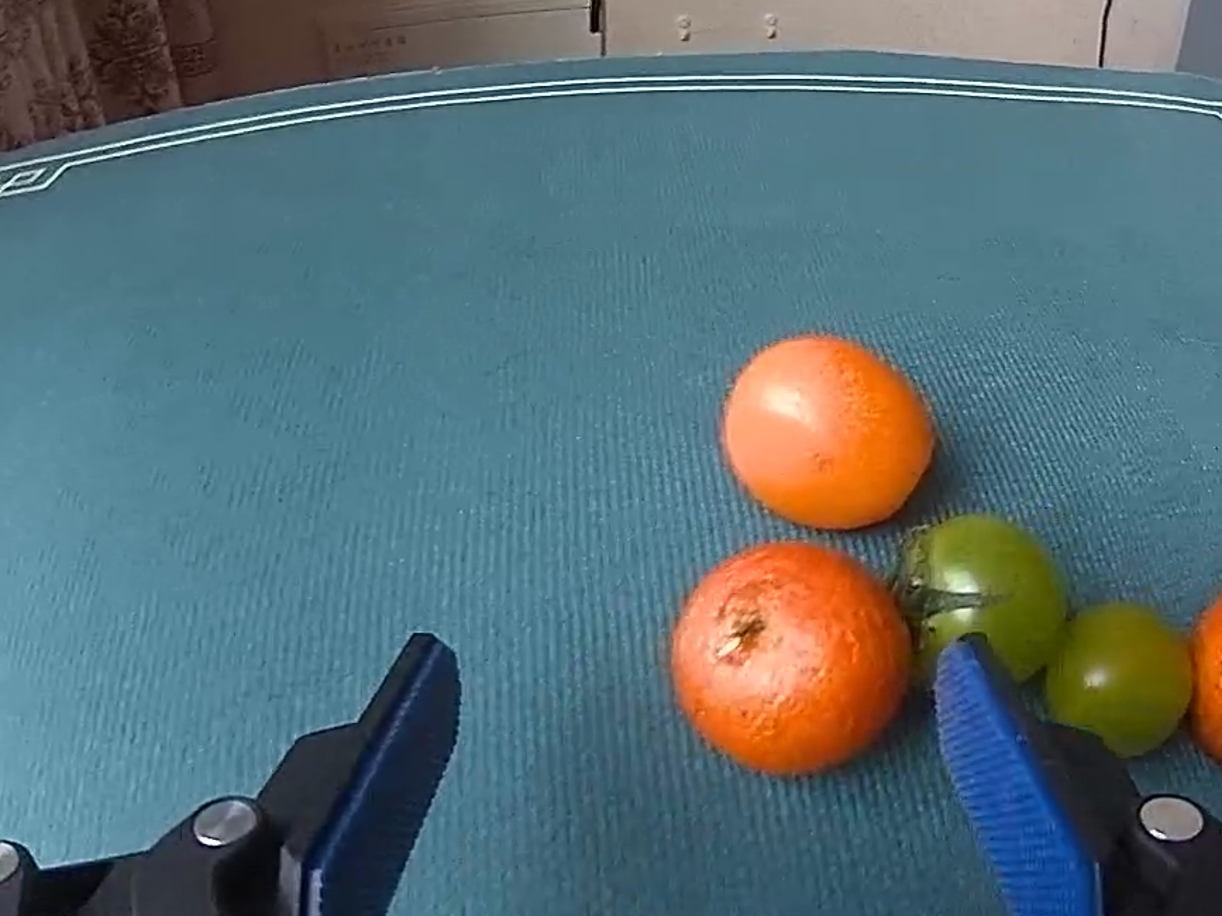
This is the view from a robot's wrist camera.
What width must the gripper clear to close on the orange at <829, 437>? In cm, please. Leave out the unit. 4.1
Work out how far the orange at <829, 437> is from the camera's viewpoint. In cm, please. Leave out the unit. 16.2
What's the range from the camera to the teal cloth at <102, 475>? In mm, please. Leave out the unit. 174
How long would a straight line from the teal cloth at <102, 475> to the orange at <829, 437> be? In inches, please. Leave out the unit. 6.6
